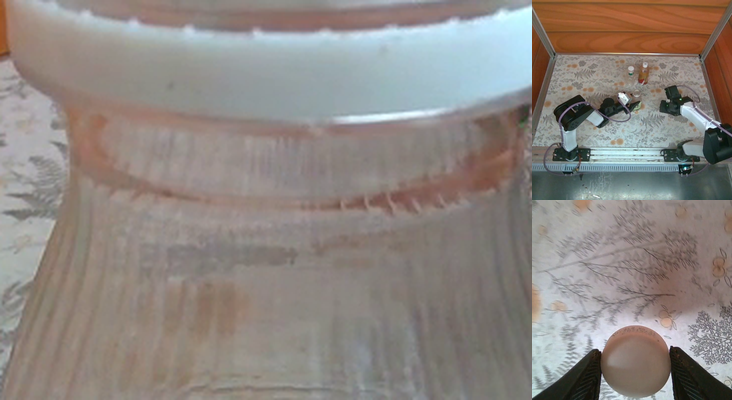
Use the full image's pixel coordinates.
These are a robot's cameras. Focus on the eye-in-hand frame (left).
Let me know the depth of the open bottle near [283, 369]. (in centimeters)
I'd estimate 6.5 centimeters.

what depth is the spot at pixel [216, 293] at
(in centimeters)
6.7 centimeters, roughly.

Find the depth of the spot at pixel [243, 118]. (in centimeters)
6.3 centimeters.

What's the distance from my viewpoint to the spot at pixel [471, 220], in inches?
It's 2.8 inches away.

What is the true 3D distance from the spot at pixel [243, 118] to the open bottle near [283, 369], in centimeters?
Somewhere around 2.1 centimeters.

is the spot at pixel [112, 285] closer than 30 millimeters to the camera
No

